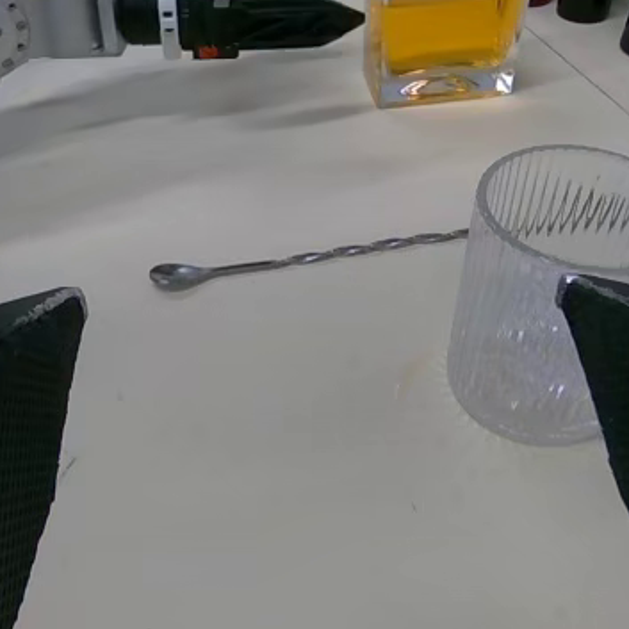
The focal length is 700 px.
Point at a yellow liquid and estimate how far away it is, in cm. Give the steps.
Pixel: (457, 18)
Edges: (378, 27), (518, 16)
Span in the image = √((518 − 378)² + (27 − 16)²) = 140 px
Physical span ≈ 8.5 cm
Depth = focal length × physical span / span in the image = 700 × 8.5 / 140 = 42.5 cm
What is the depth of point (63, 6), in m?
0.40
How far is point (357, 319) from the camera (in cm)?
32.4
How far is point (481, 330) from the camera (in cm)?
25.2
